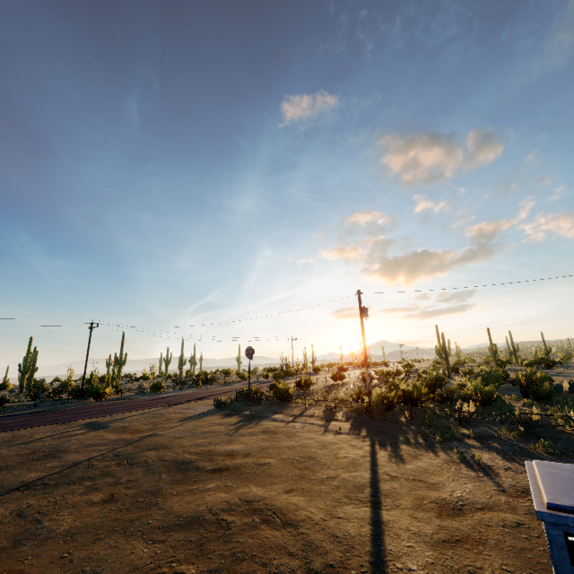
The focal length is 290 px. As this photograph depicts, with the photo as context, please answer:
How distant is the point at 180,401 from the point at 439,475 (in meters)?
22.9

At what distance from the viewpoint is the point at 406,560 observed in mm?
5199

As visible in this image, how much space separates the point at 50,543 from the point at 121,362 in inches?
1953

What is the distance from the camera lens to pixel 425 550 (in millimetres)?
5469

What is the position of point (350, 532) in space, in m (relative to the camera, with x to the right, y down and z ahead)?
(1.34, 5.18, 6.07)

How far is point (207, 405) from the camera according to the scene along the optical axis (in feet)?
77.9

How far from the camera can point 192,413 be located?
2041cm

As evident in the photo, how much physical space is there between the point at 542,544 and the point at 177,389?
3849 centimetres

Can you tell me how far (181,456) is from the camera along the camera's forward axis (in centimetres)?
1105

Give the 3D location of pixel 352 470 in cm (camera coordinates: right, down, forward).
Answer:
(214, 604, 945)

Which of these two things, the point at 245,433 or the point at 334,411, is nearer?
the point at 245,433

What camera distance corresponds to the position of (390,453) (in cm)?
1095

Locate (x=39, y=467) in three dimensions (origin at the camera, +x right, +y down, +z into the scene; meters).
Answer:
(-9.10, 6.63, 10.53)

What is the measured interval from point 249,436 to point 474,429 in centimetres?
1112

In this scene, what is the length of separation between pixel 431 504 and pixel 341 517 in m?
2.40

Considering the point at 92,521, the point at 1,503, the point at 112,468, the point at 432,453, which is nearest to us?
the point at 92,521

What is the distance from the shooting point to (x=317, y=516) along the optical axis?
6.75m

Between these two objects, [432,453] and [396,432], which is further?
[396,432]

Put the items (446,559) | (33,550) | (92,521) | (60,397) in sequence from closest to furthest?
(446,559)
(33,550)
(92,521)
(60,397)

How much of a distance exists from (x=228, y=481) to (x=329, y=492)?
10.4 ft

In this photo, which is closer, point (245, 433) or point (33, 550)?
point (33, 550)

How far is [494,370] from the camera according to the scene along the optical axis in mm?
32781

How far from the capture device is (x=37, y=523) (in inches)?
271
